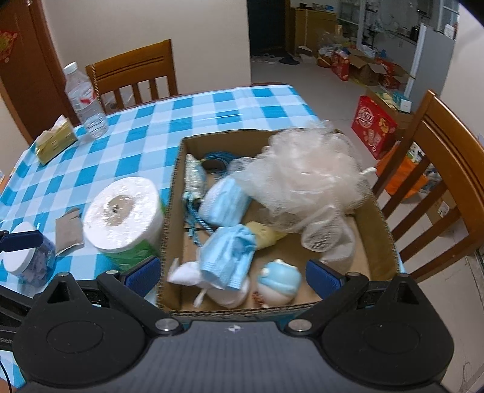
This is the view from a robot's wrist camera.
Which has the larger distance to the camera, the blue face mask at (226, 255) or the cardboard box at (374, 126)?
The cardboard box sits farther back.
